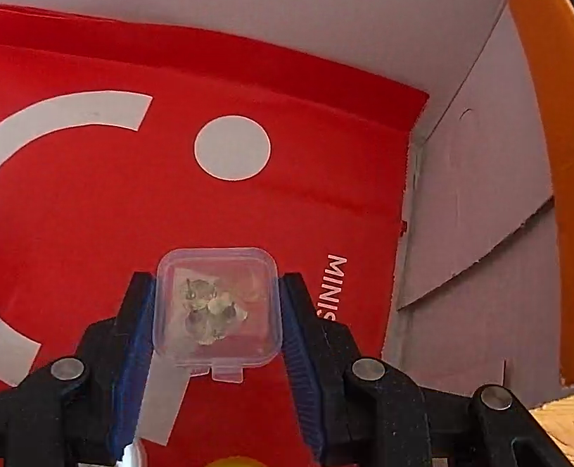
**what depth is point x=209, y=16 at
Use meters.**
It's about 0.158 meters away.

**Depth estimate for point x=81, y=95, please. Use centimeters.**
Around 17.6 centimeters.

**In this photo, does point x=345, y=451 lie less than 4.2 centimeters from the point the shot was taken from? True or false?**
false

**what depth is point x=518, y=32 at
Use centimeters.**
Roughly 11.3 centimeters from the viewpoint.

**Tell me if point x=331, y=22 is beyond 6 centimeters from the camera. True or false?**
true

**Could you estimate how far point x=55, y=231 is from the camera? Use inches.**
Around 5.9 inches.

